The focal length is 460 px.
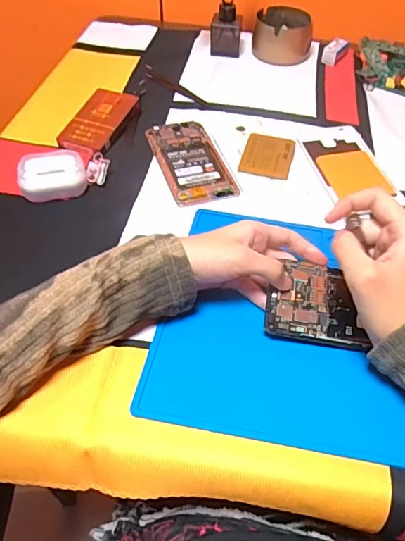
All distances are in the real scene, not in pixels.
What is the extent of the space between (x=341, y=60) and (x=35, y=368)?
0.627 meters

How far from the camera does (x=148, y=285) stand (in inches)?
13.91

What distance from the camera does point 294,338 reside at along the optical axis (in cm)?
36.5

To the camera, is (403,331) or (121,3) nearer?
(403,331)

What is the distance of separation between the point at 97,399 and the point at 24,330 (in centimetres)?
7.3

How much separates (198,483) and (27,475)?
0.127m

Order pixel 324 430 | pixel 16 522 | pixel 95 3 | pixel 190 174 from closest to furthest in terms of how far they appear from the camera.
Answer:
pixel 324 430 → pixel 190 174 → pixel 16 522 → pixel 95 3

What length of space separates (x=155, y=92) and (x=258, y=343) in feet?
1.330

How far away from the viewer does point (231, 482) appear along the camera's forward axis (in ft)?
1.030

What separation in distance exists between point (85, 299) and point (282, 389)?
16.4cm

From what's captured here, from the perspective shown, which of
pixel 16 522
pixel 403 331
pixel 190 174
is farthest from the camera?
pixel 16 522

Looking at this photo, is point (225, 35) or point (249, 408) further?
point (225, 35)

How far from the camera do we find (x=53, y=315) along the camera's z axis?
32.7 cm

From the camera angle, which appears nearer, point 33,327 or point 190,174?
point 33,327

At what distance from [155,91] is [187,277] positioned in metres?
0.370

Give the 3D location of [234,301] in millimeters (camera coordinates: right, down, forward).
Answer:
(28, 27, 396)

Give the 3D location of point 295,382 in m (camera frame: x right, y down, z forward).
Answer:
(0.073, 0.088, 0.355)

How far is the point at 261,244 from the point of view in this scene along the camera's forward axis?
0.387 m

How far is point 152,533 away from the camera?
0.408m

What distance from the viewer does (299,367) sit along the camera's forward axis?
0.362m

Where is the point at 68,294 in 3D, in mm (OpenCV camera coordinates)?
(-95, 18, 333)

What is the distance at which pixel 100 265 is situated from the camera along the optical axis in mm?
342

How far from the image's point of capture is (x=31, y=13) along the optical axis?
1.291 m
